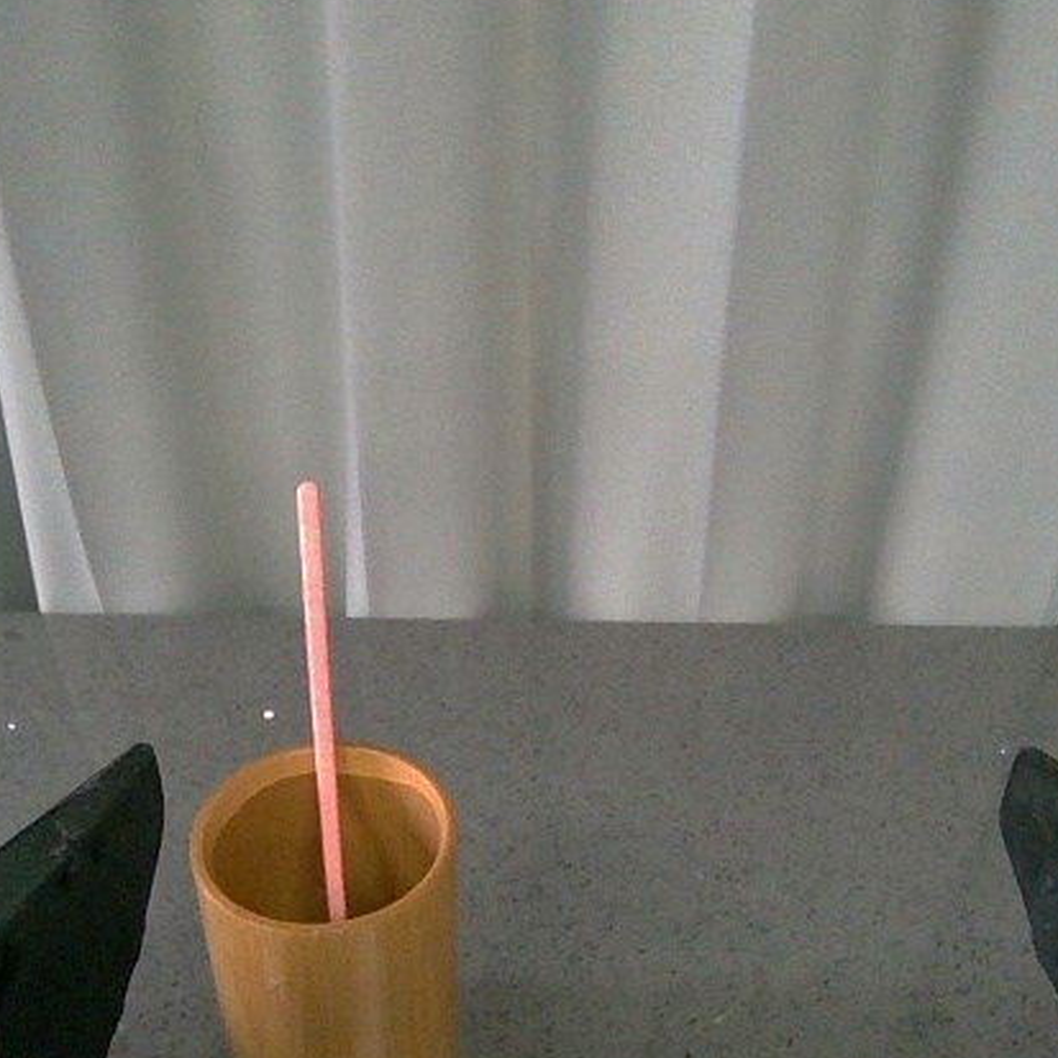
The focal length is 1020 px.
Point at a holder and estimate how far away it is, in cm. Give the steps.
Position in the image: (326, 974)
Opposite edges: (208, 948), (453, 943)
Size in the image = sqrt((453 - 208)^2 + (948 - 943)^2) = 245 px
Actual size: about 7.4 cm
Distance from the camera = focal length * actual size / size in the image = 1020 * 7.4 / 245 = 30.8 cm
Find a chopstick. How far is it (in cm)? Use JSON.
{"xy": [321, 687], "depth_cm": 33.2}
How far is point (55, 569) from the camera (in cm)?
63.8
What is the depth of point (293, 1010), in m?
0.293
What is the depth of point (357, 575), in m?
0.640
